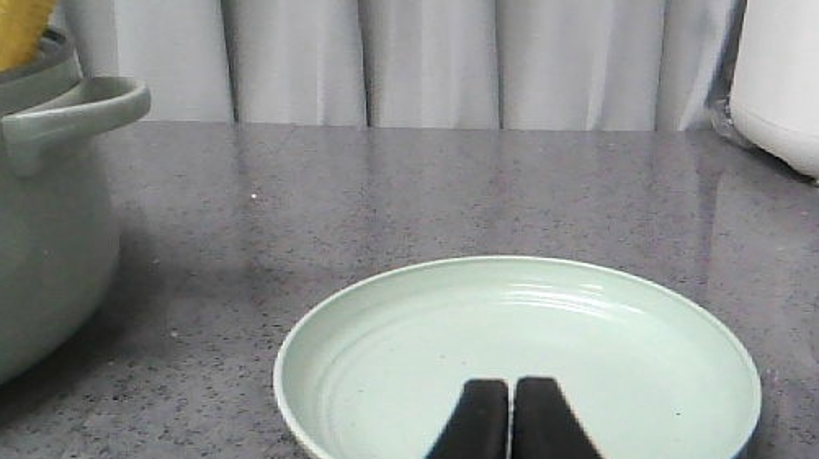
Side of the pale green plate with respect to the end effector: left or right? right
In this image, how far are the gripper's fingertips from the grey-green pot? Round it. 0.29 m
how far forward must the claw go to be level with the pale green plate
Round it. 0.21 m
